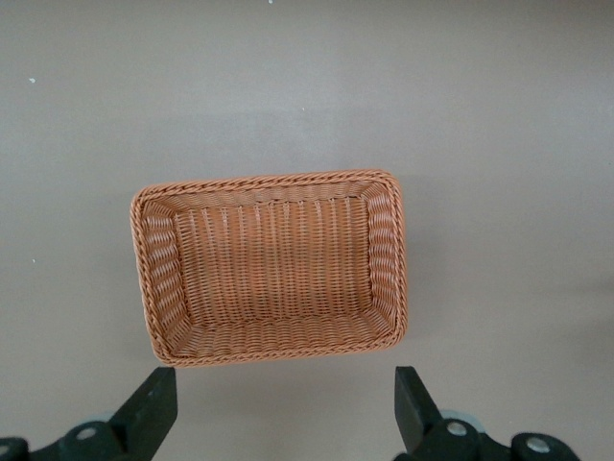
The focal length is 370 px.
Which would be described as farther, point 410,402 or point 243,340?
point 243,340

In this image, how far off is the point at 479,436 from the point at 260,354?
0.42m

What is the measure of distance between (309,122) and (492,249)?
1.081 feet

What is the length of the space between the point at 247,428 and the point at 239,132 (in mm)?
448

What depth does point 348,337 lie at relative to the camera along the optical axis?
0.51 m

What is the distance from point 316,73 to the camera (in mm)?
502

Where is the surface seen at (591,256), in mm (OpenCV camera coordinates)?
(433, 34, 567)

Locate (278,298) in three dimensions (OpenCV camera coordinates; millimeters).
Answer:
(-46, 93, 544)

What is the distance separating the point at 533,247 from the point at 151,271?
55.0cm

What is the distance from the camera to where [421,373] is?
57.9 cm

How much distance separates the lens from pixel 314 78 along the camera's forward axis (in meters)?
0.50

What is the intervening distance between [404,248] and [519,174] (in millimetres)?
220

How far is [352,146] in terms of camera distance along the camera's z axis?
0.52 metres

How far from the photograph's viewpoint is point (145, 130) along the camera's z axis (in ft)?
1.64

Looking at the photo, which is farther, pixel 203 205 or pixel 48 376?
pixel 48 376

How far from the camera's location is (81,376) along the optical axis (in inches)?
21.52

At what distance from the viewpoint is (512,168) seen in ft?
1.77

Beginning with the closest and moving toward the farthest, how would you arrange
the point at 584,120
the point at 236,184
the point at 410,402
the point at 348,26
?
the point at 410,402
the point at 236,184
the point at 348,26
the point at 584,120

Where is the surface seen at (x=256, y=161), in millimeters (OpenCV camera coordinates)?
(-74, -101, 515)

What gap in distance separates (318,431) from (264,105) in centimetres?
49.9

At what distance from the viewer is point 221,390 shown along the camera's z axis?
0.56 metres

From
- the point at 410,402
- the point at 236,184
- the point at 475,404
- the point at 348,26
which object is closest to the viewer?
the point at 410,402

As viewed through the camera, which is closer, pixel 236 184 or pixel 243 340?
pixel 236 184
